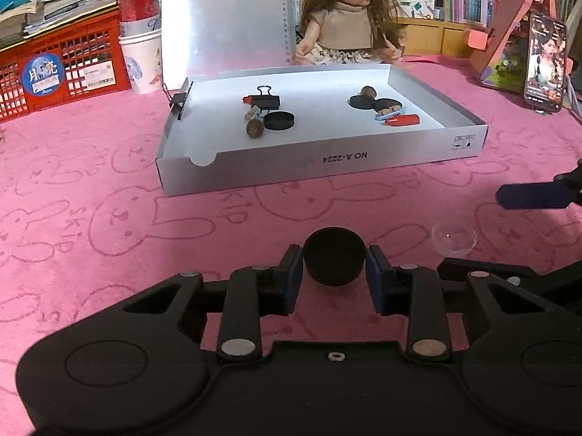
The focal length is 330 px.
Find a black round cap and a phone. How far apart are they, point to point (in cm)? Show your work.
Black round cap: pixel (335, 257), depth: about 16.4 cm
Phone: pixel (545, 63), depth: about 43.6 cm
Gap across the image: about 41.5 cm
Depth gap = 43.6 - 16.4 = 27.2 cm
Distance = sqrt(gap across the image^2 + depth gap^2) = sqrt(41.5^2 + 27.2^2) = 49.6 cm
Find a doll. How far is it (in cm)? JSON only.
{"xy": [351, 8], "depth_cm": 49.1}
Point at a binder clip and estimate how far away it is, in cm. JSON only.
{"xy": [268, 100], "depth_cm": 36.5}
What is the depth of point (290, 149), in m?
0.240
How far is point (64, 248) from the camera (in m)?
0.172
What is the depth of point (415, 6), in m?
0.600
